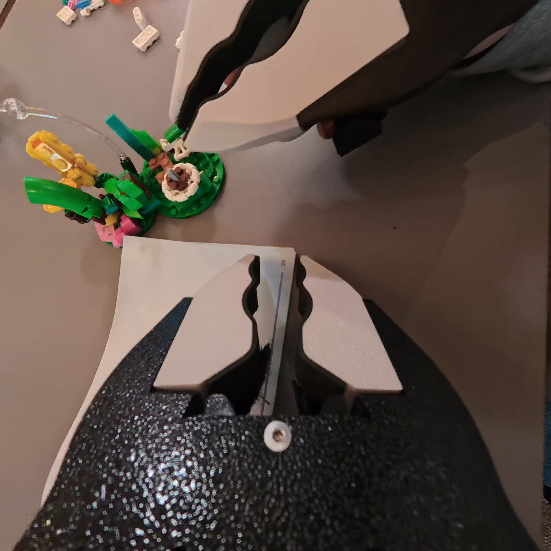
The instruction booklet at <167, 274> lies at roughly 6.5 inches from the camera.
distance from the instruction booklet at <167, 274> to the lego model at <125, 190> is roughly 2.3 inches
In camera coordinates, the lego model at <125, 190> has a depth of 5.9 inches.
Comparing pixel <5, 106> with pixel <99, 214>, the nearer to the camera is pixel <5, 106>.
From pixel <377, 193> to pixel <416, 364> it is 4.4 inches.
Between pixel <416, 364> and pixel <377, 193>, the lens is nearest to pixel <416, 364>.
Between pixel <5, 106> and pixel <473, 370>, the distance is 10.4 inches.
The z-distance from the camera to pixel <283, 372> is 5.3 inches.
